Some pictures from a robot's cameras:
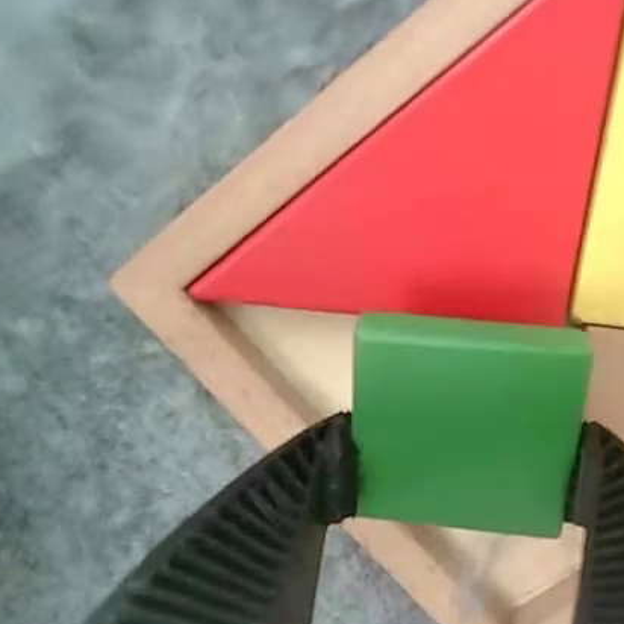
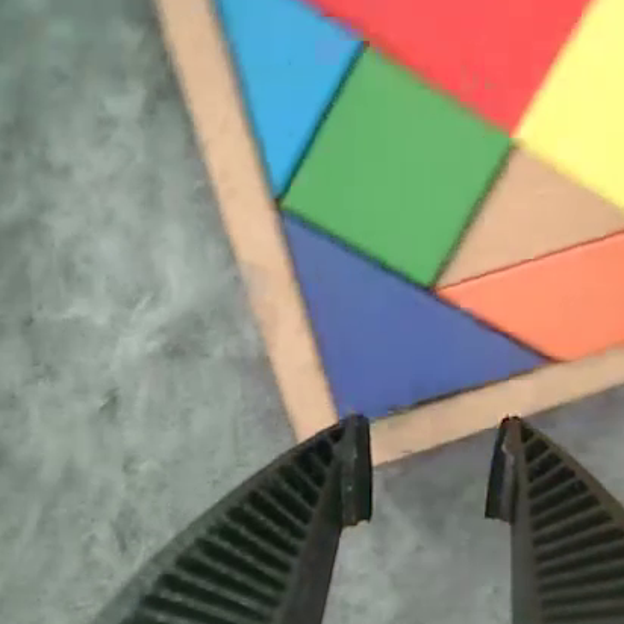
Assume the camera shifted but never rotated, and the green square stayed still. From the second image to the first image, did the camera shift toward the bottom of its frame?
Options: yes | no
no
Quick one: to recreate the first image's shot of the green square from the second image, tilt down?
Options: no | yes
no
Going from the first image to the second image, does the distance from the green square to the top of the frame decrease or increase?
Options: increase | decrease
decrease
